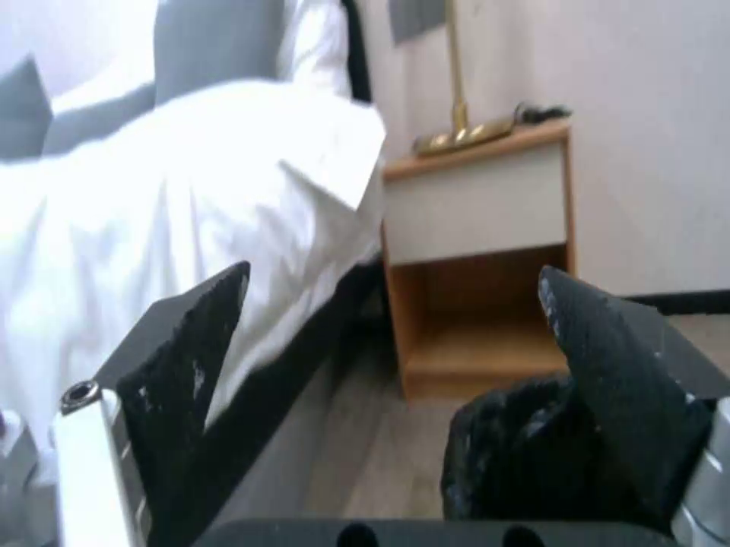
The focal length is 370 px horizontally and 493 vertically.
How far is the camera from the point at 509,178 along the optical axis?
0.705 meters

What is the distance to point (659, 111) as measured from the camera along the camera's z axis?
0.855 meters

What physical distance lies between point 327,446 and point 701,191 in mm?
972

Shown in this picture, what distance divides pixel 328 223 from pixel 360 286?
293 millimetres

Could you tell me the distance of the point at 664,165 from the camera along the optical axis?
2.870ft

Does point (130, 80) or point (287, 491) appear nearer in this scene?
point (287, 491)

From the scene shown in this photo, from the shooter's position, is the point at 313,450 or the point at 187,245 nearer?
the point at 187,245

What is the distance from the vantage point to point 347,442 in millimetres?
843

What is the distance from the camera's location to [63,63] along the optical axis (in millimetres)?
1387

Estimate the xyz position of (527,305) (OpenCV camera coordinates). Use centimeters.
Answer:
(43.4, 5.9, 101.3)

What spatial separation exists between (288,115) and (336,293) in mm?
289

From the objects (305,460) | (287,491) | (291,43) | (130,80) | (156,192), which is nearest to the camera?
(156,192)

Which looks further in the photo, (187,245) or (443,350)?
(443,350)

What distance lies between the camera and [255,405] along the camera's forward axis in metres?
0.538

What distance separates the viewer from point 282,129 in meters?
0.573

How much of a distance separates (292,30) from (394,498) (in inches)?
31.69

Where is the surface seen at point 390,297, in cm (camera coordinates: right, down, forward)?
(5.3, 3.7, 86.9)

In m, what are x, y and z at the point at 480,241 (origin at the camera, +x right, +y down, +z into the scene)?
(0.229, -0.052, 0.755)

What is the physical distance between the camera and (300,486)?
27.93 inches

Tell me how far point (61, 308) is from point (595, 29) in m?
1.063

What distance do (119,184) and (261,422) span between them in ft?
1.046

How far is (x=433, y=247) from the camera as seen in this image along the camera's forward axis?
0.795 metres

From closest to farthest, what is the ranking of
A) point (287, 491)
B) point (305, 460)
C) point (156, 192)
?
point (156, 192) < point (287, 491) < point (305, 460)
